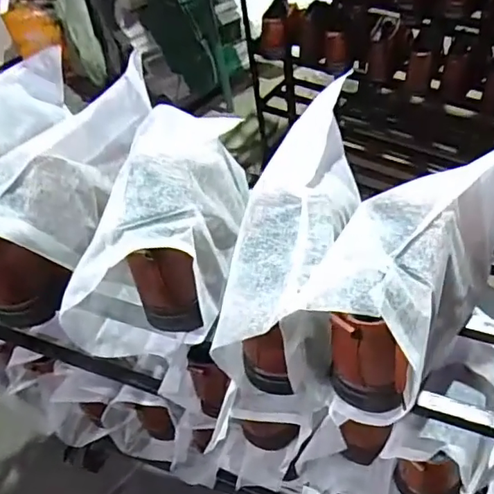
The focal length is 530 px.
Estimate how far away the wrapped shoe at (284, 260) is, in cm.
55.7
